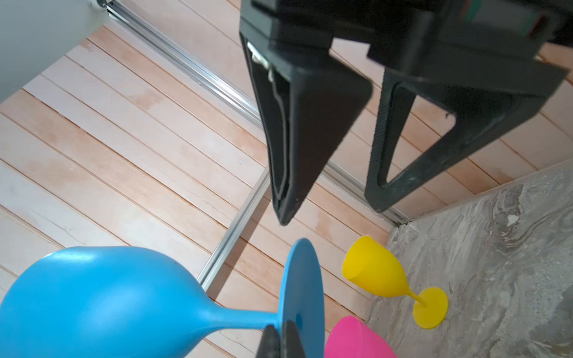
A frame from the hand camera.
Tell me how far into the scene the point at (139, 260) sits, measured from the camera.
Roughly 15.1 cm.
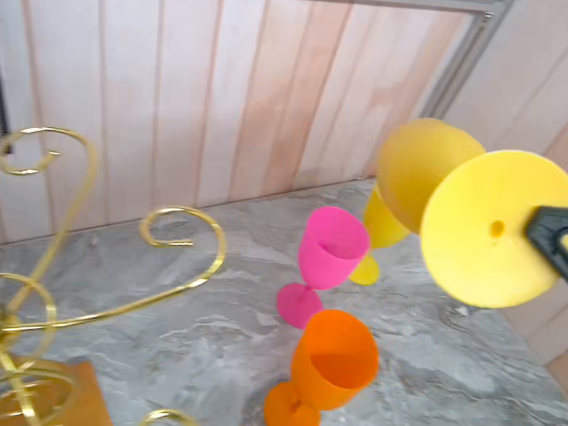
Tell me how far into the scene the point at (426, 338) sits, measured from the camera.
Roughly 68.6 cm.
